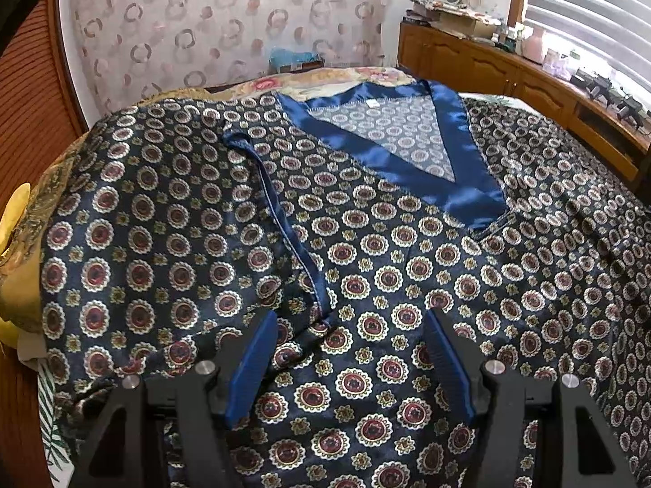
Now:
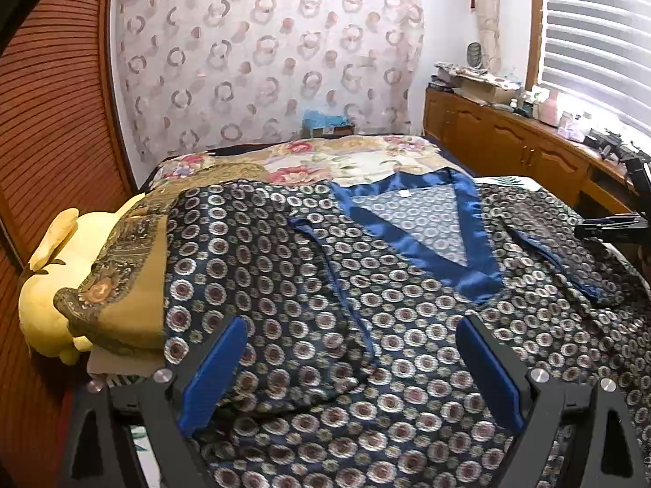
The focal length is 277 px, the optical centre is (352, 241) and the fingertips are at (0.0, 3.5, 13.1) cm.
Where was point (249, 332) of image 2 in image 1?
[146, 283]
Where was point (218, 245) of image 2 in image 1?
[113, 169]
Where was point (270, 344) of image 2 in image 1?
[178, 299]
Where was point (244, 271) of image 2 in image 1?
[147, 200]
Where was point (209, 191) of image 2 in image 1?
[121, 113]
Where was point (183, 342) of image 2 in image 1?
[59, 307]
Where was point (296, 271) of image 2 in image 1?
[224, 195]
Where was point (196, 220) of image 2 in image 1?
[97, 147]
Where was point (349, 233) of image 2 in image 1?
[300, 146]
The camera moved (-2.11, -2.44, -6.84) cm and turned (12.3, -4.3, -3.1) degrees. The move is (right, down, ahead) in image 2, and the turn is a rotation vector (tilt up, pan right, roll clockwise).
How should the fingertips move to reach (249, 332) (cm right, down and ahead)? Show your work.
In image 1: (146, 283)
Lens distortion: too large to triangulate
Depth by eye ≈ 17.4 cm
Right of the camera ≈ -7.1 cm
Down from the camera ≈ 6.3 cm
From the fingertips = (right, down, depth) − fingertips = (-7.1, 6.3, 17.4) − (0.0, 3.5, 13.1) = (-7.1, 2.8, 4.3) cm
Between the fingers? no
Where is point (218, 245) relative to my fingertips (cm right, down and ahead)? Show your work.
In image 1: (113, 169)
Lens distortion: too large to triangulate
Depth by eye ≈ 19.3 cm
Right of the camera ≈ -10.1 cm
Down from the camera ≈ 0.3 cm
From the fingertips = (right, down, depth) − fingertips = (-10.1, 0.3, 19.3) − (0.0, 3.5, 13.1) = (-10.1, -3.2, 6.2) cm
Between the fingers? no
